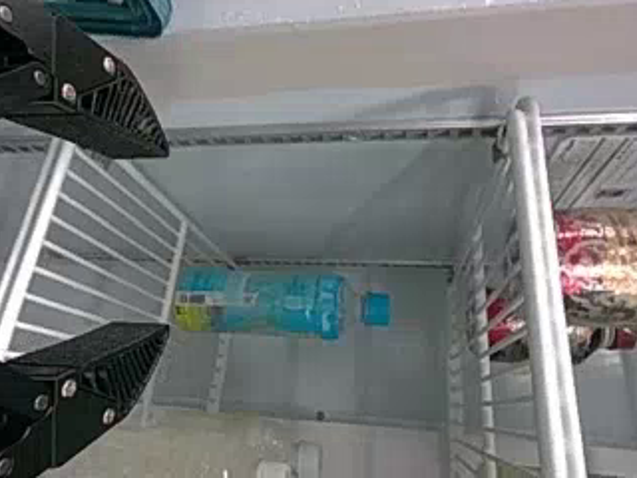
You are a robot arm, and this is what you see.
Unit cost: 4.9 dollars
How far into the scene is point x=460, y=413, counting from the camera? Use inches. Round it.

18

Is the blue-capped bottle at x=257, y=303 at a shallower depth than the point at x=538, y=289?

Nope.

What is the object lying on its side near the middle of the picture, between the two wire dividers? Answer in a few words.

A plastic bottle

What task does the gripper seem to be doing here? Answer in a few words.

Picking up or placing a bottle

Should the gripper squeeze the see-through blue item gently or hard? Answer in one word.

Gently

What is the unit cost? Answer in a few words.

4.9 dollars

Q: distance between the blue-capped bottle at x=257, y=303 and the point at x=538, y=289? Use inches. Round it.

10

